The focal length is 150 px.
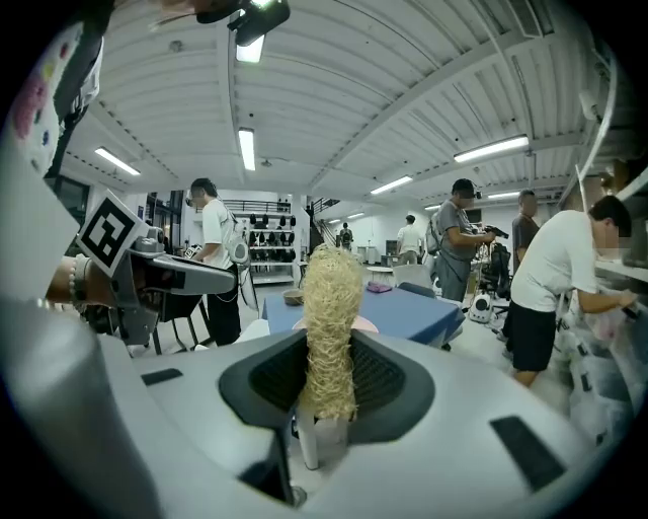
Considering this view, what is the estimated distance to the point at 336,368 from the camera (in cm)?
8.5

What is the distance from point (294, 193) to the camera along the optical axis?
4057 millimetres

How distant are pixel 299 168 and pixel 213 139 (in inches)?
74.65

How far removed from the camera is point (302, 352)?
85 mm

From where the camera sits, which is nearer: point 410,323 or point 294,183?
point 410,323

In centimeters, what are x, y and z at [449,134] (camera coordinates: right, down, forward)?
(187.0, -189.1, 162.2)

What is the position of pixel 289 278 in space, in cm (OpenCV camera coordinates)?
(-110.6, 63.0, 409.9)

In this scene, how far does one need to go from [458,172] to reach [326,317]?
13.822 ft

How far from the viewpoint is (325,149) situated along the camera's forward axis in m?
2.516

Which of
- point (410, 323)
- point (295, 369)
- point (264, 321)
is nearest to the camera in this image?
point (295, 369)

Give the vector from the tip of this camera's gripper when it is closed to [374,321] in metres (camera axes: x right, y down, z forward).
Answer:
(0.173, 0.192, 0.419)

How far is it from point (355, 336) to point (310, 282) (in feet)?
0.149

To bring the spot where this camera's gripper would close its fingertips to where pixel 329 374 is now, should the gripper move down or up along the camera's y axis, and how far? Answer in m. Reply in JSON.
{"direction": "down", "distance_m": 0.024}

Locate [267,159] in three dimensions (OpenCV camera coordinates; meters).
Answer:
(-1.237, -1.929, 2.657)

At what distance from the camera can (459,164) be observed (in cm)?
222.8

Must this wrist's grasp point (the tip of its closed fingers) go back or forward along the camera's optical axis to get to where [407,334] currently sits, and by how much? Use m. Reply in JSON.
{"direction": "forward", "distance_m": 0.322}

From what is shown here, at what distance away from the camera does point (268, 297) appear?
75.8 centimetres

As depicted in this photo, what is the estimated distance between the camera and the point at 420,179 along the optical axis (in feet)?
10.211

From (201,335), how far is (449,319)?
2.294 m

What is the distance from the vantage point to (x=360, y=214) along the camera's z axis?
17.904 feet

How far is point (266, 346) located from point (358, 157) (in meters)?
3.410

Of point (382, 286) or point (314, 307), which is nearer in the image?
point (314, 307)

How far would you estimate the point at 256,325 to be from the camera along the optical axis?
62.8cm

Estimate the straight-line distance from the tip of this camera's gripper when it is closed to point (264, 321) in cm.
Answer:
70.3

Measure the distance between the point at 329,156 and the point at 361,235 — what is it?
128.34 inches

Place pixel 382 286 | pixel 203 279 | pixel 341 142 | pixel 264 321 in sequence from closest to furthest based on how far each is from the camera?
pixel 203 279, pixel 264 321, pixel 382 286, pixel 341 142

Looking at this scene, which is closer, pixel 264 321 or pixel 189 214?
pixel 264 321
